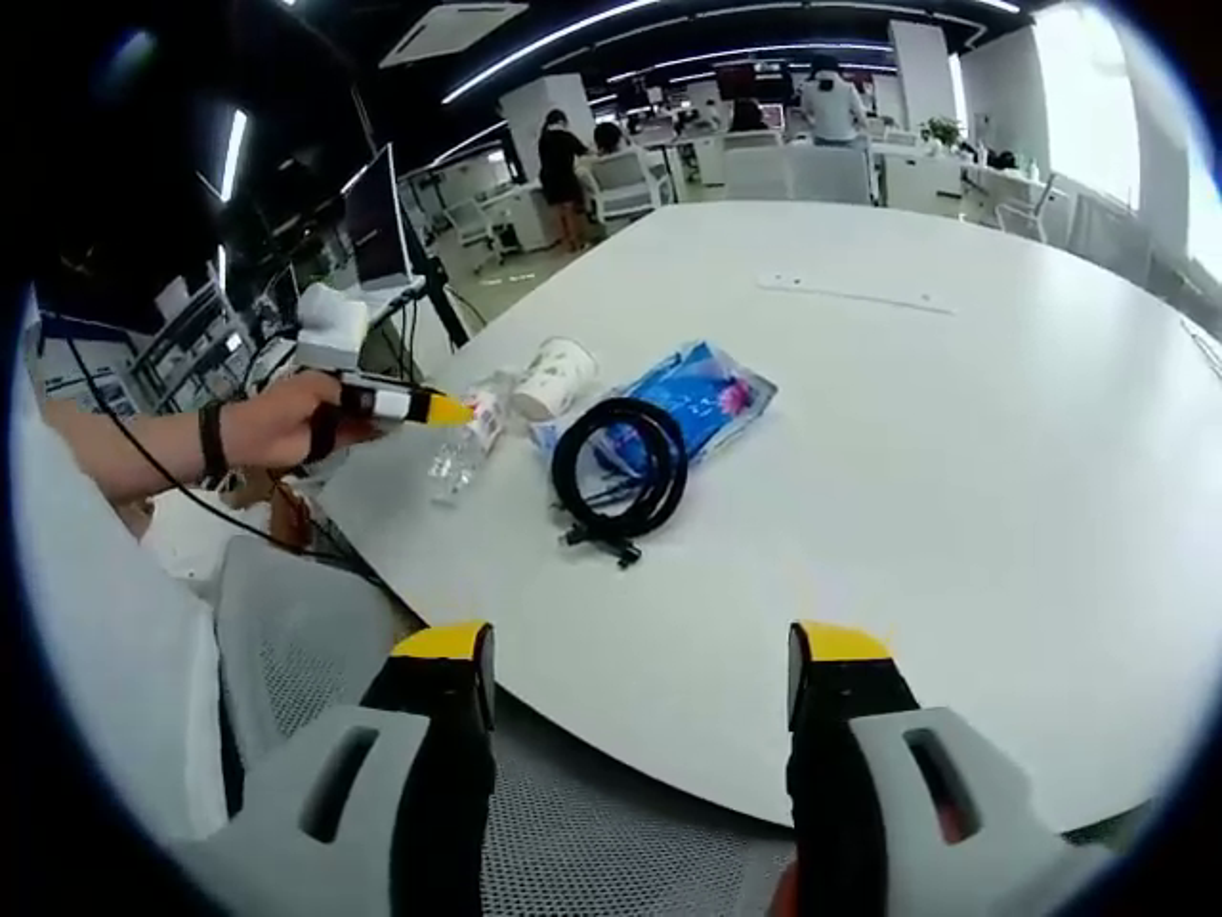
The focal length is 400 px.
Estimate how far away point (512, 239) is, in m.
4.104
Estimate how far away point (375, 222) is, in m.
0.537
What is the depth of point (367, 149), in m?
0.484
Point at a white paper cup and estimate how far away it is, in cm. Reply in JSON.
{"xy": [562, 367], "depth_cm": 40.2}
